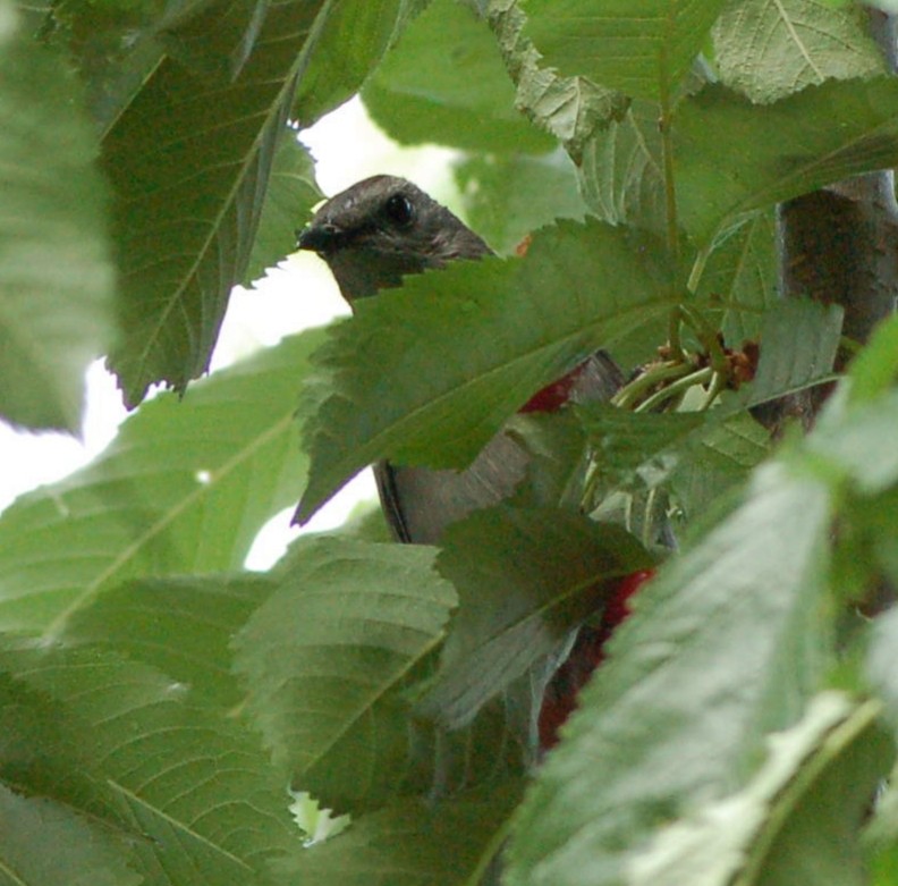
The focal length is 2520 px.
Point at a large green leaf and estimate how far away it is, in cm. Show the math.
Location: (688, 689)
Opposite edges: (545, 883), (824, 491)
Span in the image = √((824 − 545)² + (883 − 491)²) = 481 px
True span ≈ 6.9 cm
Depth = focal length × true span / span in the image = 2520 × 6.9 / 481 = 36.1 cm
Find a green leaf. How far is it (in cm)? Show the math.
Location: (475, 347)
Opposite edges: (308, 446), (655, 249)
Span in the image = √((655 − 308)² + (446 − 249)²) = 399 px
True span ≈ 8.0 cm
Depth = focal length × true span / span in the image = 2520 × 8.0 / 399 = 50.5 cm
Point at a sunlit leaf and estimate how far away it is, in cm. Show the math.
Location: (344, 665)
Opposite edges: (319, 796), (366, 545)
Span in the image = √((366 − 319)² + (796 − 545)²) = 255 px
True span ≈ 5.5 cm
Depth = focal length × true span / span in the image = 2520 × 5.5 / 255 = 54.4 cm
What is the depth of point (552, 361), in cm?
51.0
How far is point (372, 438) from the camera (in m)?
0.501
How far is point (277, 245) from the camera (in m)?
0.652
